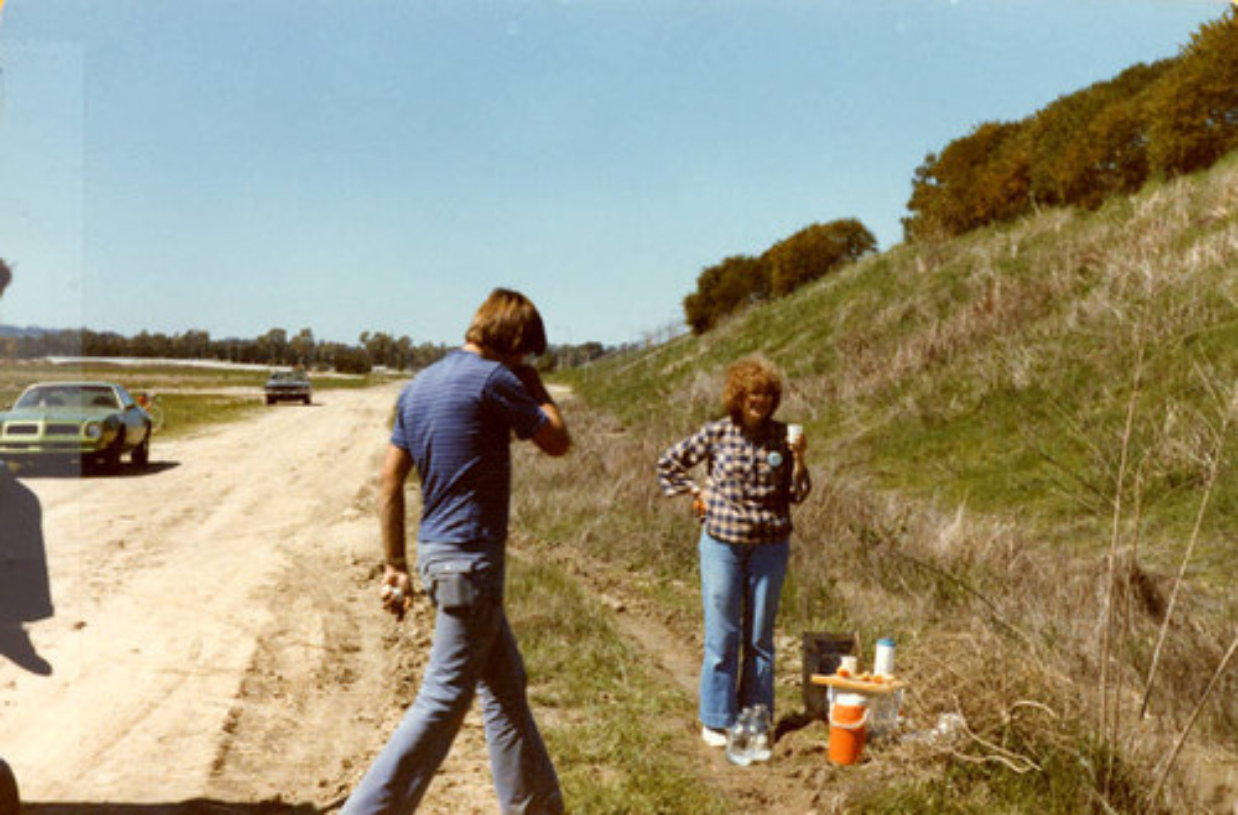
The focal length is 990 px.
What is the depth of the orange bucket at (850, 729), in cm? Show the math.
Endpoints: (849, 693), (846, 765)
Actual size: about 35.4 cm
Apparent size = sqrt((849 - 846)^2 + (765 - 693)^2) = 72 px
Depth = focal length * actual size / apparent size = 990 * 35.4 / 72 = 486.8 cm
